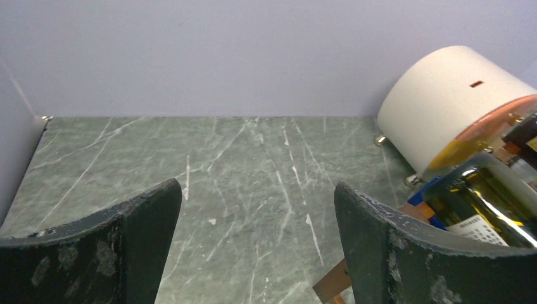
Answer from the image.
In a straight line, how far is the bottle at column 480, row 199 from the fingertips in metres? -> 0.197 m
